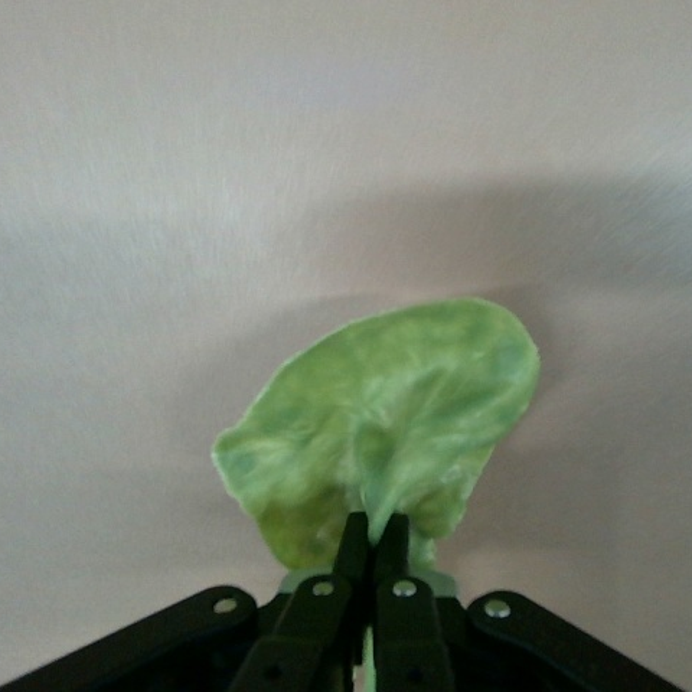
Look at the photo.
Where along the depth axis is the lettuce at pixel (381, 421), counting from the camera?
15.3 cm
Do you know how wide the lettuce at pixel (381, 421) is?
6.3 cm
